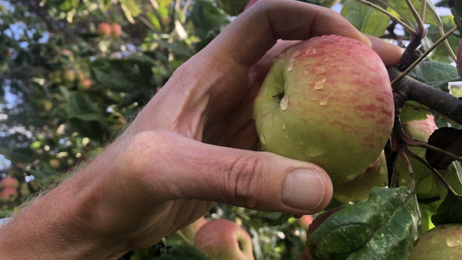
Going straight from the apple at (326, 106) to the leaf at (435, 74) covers 90 millimeters.
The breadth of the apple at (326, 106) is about 55 millimeters.
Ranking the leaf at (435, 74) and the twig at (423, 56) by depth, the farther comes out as the leaf.
